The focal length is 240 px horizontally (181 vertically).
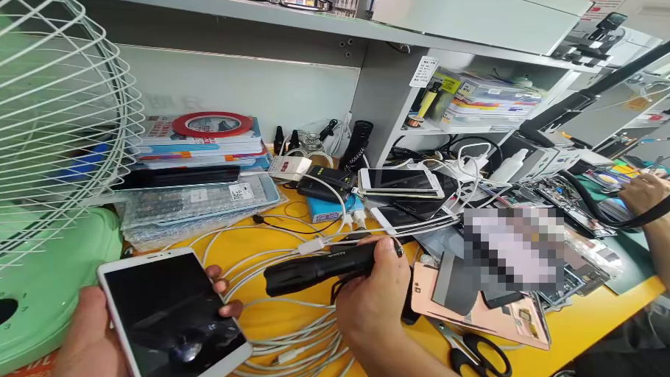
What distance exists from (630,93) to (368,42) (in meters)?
0.617

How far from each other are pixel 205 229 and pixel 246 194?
83mm

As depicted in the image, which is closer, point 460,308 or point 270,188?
point 460,308

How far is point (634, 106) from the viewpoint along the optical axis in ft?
2.040

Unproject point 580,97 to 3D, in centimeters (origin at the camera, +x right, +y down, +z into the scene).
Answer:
(52.3, -25.4, 42.8)

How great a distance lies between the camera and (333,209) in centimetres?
39.7

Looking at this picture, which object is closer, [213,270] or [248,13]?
[248,13]

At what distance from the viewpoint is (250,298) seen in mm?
304

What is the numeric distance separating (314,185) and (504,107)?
40.0cm

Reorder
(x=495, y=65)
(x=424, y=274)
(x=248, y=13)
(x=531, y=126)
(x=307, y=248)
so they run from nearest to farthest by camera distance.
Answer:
(x=248, y=13), (x=424, y=274), (x=307, y=248), (x=495, y=65), (x=531, y=126)

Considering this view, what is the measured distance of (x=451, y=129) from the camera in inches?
15.87

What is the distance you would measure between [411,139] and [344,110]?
0.189 meters

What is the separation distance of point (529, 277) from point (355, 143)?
0.393 meters

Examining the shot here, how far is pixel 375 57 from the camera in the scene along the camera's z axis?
1.264 feet

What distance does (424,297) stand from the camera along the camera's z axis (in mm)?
297

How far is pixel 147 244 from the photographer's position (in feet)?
1.155

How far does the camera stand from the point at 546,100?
1.367 ft

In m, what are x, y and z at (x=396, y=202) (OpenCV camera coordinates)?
(0.112, 0.033, 0.421)

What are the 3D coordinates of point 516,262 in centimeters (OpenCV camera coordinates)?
(28.2, 15.0, 36.4)

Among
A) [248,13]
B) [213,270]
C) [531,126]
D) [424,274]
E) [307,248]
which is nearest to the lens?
[248,13]

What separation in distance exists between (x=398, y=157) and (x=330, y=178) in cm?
26.9

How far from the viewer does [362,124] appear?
396mm
